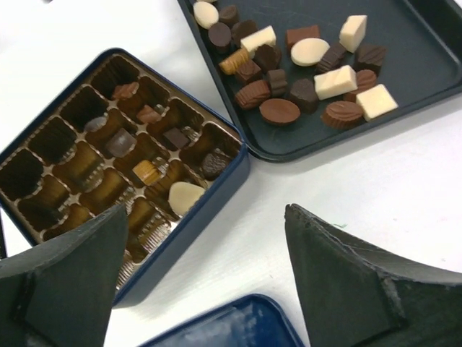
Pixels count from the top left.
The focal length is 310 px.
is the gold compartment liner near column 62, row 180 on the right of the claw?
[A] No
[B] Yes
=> [A]
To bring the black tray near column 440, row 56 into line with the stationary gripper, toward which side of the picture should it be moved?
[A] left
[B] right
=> [A]
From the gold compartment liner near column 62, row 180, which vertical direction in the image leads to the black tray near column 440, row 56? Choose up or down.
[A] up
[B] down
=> [A]
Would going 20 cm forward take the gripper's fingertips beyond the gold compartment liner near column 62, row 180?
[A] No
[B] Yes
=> [B]
